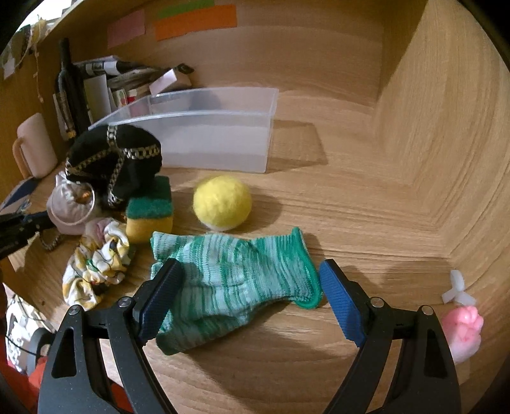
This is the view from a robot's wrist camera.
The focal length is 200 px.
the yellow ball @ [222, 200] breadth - 4.6 cm.
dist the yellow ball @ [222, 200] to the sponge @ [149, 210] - 5.6 cm.
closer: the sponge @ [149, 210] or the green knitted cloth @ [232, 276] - The green knitted cloth.
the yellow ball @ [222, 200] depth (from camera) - 14.3 cm.
